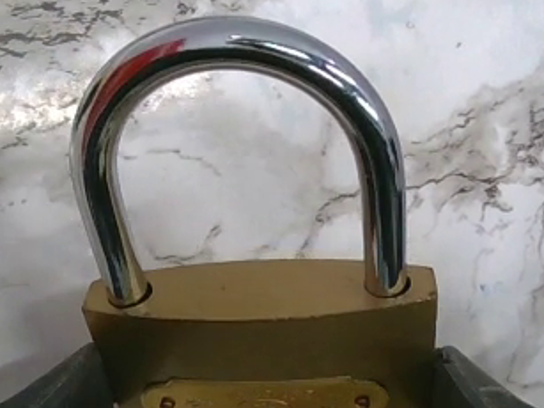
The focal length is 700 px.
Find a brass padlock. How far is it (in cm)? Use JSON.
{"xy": [252, 368], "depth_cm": 13.3}
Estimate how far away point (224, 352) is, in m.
0.132
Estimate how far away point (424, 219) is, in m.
0.218
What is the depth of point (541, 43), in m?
0.245
